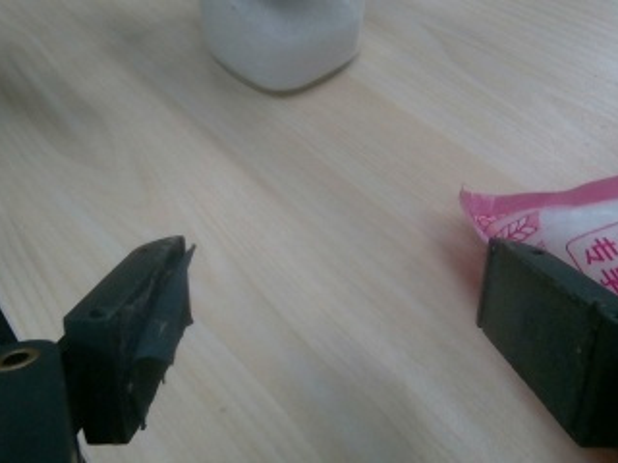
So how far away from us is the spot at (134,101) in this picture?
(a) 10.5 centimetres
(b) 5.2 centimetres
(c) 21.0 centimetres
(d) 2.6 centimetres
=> (c)
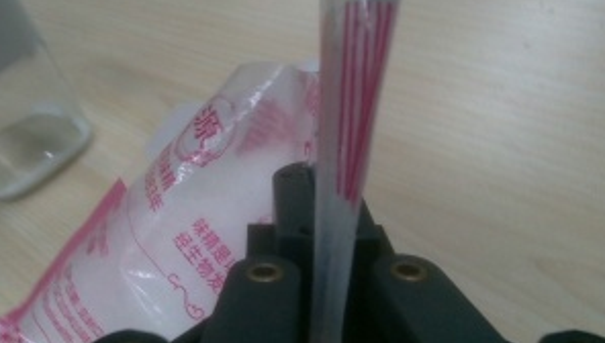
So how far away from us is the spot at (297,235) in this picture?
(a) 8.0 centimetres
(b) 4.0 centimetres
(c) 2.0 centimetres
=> (a)
